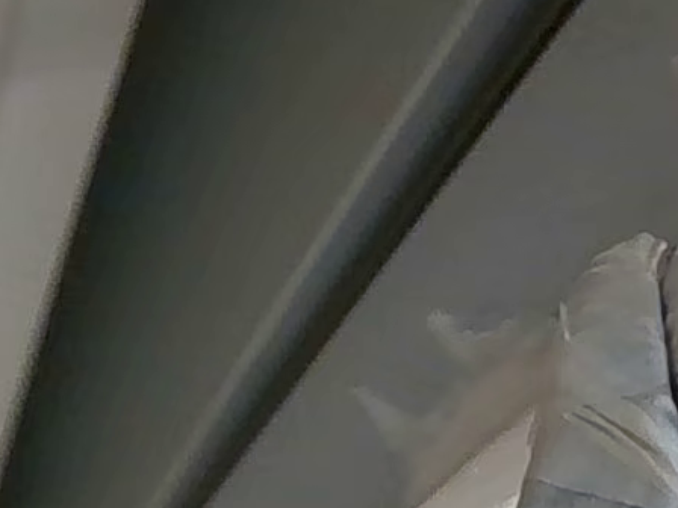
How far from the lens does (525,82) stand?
19.8cm

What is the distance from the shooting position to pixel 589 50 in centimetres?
18.4

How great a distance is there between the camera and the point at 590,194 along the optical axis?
19.1cm

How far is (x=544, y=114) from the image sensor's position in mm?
196

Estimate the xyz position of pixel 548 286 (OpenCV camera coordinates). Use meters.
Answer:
(0.045, 0.007, 0.207)

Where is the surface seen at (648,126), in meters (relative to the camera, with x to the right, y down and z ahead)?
(0.057, -0.024, 0.176)

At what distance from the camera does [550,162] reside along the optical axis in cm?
19.7

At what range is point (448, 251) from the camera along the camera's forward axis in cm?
22.7

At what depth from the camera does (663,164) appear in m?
0.175

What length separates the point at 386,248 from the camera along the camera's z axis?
0.247 metres

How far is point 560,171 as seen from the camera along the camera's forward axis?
7.69 inches
